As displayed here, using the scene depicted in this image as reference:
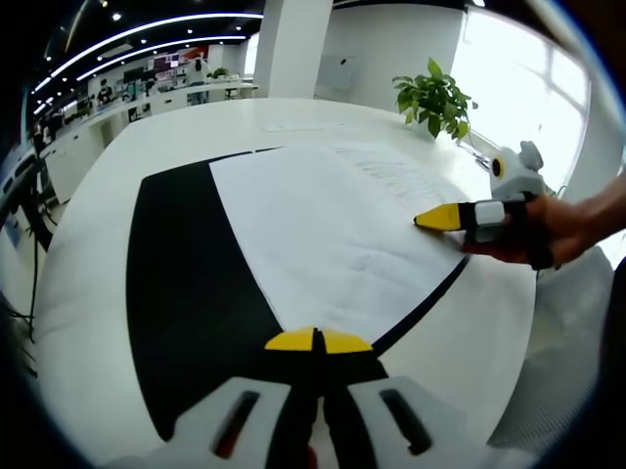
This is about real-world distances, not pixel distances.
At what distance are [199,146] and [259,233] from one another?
0.888ft

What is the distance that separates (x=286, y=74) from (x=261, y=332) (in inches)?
116.72

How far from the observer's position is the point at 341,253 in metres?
0.17

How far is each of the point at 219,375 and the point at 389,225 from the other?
0.20 m

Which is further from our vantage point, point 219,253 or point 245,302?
point 219,253

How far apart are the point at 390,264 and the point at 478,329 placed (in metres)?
0.12

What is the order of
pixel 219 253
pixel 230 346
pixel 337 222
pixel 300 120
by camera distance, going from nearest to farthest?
pixel 230 346
pixel 219 253
pixel 337 222
pixel 300 120

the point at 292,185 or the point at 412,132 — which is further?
the point at 412,132

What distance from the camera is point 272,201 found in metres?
0.21

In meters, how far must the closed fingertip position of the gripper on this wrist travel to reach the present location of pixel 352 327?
0.02

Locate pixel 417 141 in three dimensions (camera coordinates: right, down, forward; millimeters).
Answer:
(367, -339, 630)

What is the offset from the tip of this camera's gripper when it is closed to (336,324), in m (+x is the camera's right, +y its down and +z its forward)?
(0.010, 0.001, 0.011)

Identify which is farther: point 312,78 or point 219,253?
point 312,78

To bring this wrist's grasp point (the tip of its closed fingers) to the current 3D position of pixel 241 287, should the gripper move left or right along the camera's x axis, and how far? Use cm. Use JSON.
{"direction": "left", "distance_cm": 5.7}

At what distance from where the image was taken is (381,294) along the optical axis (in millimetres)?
147

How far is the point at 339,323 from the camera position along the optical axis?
127 millimetres

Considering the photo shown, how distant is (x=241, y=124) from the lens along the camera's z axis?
0.43 metres

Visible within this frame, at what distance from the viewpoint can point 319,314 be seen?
131mm

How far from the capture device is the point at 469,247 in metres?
0.19

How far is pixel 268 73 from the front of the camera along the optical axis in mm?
2020

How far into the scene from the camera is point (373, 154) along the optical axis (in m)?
0.36

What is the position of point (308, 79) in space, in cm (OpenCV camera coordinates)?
(-10.4, -219.5, 232.2)

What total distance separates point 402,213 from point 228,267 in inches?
7.57

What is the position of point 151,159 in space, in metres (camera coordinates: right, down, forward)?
(-0.295, -0.134, 0.264)

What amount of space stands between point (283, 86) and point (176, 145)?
8.595 ft

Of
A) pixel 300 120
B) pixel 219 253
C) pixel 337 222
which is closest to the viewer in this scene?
pixel 219 253

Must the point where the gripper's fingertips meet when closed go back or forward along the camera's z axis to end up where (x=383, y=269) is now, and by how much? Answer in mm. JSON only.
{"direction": "forward", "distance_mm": 49}
